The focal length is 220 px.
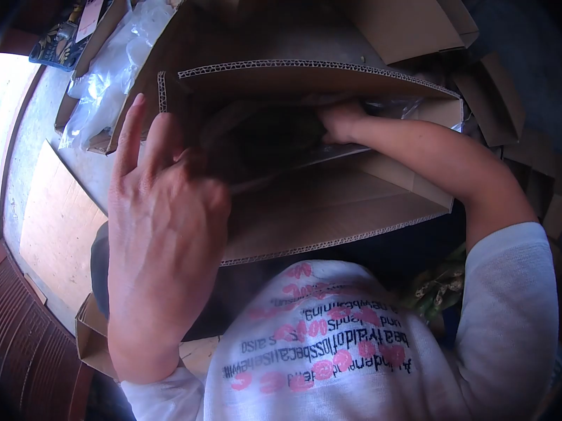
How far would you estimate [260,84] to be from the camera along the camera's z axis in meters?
0.24

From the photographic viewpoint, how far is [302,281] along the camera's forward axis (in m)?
0.32

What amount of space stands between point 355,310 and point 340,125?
261 mm

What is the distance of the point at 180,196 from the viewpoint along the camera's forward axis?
4.03 inches

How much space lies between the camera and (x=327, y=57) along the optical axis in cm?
52.9

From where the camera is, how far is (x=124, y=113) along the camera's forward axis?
0.891 feet

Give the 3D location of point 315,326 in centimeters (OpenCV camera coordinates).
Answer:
(3.6, 12.3, 20.2)

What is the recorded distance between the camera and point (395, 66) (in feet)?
1.86

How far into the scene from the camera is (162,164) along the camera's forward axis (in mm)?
107

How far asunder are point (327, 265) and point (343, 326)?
0.17m

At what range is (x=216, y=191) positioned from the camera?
115 millimetres

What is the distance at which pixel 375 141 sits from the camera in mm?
254

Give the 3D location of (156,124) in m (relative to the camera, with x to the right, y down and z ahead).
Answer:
(-0.075, -0.051, 0.106)

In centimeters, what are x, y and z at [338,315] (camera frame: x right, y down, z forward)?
(5.8, 10.7, 19.6)
